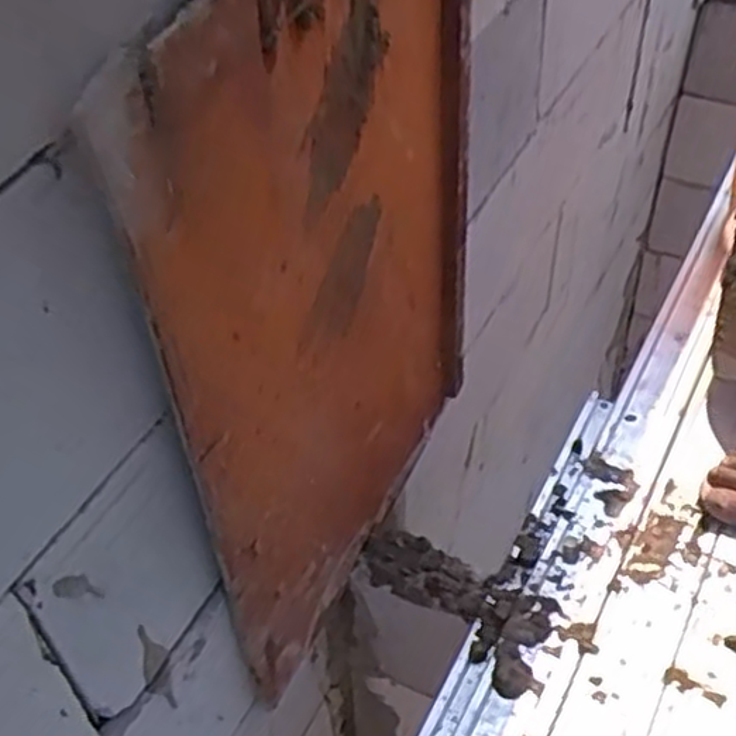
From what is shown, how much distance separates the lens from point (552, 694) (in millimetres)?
810

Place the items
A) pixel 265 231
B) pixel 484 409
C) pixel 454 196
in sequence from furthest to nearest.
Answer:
pixel 484 409 → pixel 454 196 → pixel 265 231

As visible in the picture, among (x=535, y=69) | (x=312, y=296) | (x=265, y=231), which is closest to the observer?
(x=265, y=231)

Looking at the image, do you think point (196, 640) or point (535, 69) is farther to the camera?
point (535, 69)

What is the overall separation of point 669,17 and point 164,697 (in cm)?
143.0

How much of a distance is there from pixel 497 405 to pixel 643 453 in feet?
1.536

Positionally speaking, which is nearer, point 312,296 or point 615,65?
point 312,296

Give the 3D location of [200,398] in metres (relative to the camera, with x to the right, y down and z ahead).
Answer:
(-0.108, 0.022, 0.608)

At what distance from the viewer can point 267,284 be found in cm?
65.7

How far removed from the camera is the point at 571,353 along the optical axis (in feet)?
6.421

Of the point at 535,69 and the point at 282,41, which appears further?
the point at 535,69

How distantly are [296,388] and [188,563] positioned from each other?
161 millimetres

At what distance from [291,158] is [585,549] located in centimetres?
51.0

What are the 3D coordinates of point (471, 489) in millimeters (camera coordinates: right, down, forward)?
(167, 200, 1478)

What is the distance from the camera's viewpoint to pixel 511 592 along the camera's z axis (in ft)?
2.982

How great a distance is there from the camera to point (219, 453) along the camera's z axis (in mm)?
647

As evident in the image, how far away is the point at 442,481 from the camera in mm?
1362

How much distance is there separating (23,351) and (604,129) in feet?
4.034

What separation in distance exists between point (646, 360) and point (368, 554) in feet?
1.358

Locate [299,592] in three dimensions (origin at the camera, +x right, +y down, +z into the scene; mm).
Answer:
(-67, 220, 879)

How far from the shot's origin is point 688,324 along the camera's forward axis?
3.878 feet

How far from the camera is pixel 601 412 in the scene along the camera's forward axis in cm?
110.6

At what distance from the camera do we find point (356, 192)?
0.758m
